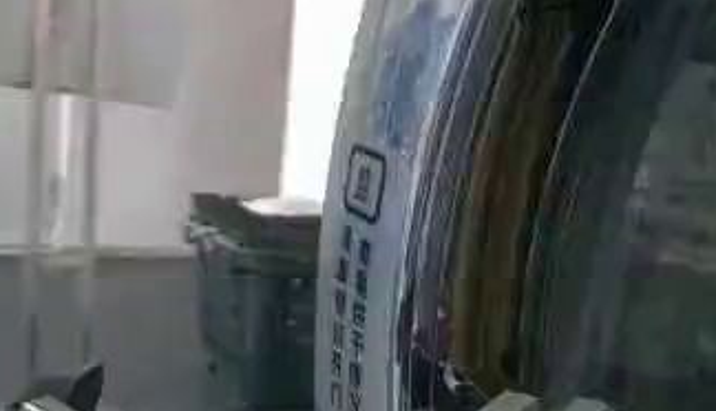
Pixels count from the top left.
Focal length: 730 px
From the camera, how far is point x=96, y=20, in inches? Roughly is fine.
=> 48 inches
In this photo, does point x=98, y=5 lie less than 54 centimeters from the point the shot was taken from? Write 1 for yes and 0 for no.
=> 0
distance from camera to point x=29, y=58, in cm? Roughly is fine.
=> 119 centimeters
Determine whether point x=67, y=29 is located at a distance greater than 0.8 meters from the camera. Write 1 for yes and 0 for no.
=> 1
